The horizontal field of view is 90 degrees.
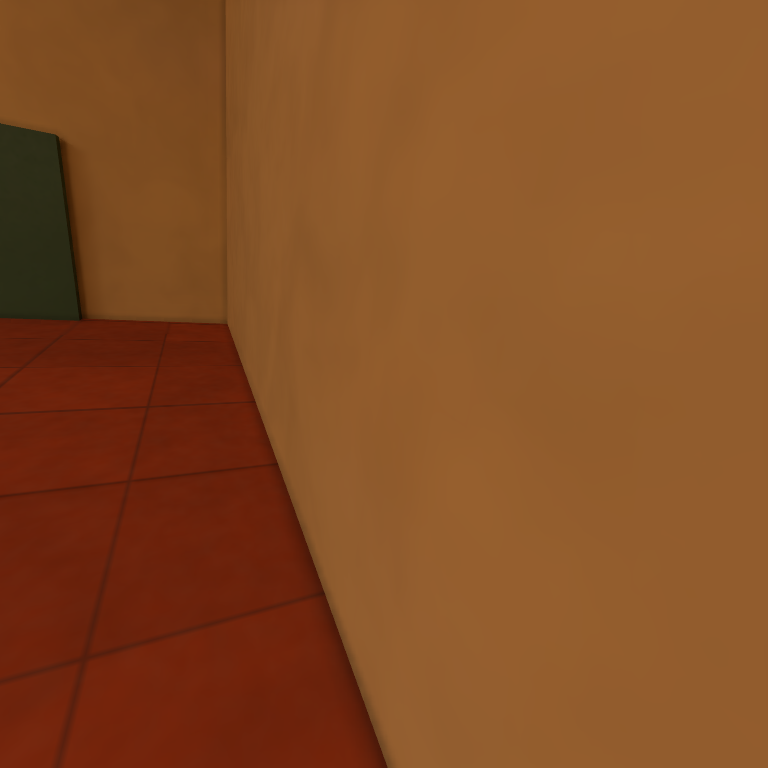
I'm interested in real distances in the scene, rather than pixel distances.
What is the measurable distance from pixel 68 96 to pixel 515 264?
2924mm

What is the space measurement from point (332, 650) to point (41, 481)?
82.9cm

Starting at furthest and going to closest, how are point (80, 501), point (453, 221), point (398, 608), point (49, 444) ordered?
point (49, 444)
point (80, 501)
point (398, 608)
point (453, 221)

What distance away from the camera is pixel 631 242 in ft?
0.66

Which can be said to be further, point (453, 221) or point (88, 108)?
point (88, 108)

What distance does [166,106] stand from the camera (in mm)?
2248

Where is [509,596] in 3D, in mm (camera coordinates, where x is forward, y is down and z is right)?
(289, 159, 94)

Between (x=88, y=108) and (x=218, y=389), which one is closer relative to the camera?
(x=218, y=389)

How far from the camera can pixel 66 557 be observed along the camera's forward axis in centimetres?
73.6

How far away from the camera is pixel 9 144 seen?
1.99 meters

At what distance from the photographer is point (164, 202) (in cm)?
239.8

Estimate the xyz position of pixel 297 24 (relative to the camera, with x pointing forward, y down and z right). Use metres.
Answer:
(0.791, -0.739, -0.178)

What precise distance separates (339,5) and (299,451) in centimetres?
79.4

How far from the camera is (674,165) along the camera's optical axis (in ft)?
0.60

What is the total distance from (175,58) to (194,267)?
1145 millimetres

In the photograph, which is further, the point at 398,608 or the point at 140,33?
the point at 140,33

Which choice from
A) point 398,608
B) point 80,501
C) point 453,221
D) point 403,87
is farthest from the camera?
point 80,501

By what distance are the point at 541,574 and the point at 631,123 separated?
27.2cm

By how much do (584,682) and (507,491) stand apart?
0.387ft

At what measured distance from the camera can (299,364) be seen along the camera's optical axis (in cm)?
86.1

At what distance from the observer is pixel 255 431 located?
130.6cm

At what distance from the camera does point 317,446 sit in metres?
0.75

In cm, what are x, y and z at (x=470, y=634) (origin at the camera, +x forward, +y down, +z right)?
(33.3, 21.7, 7.5)
